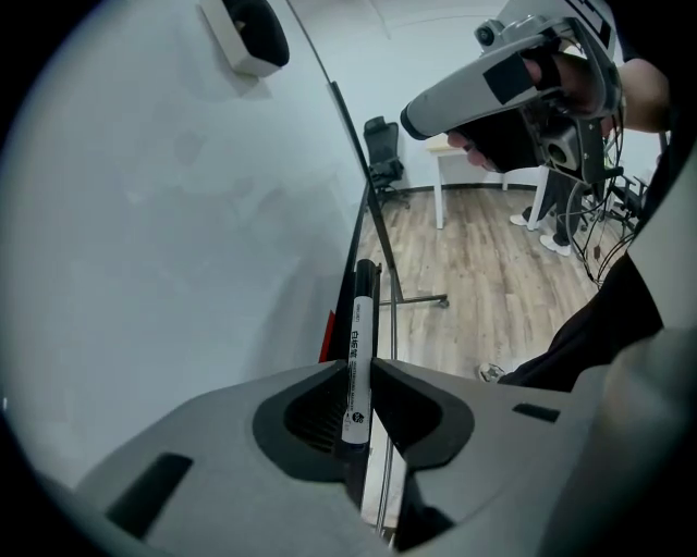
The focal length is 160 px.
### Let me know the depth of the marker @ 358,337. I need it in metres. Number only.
0.111

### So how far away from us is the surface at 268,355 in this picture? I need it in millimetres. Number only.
91

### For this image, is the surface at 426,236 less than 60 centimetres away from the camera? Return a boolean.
false

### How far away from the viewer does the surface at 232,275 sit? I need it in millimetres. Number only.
77

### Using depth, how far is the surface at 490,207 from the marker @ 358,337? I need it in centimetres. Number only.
223.2

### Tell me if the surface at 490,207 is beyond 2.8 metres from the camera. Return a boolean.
false

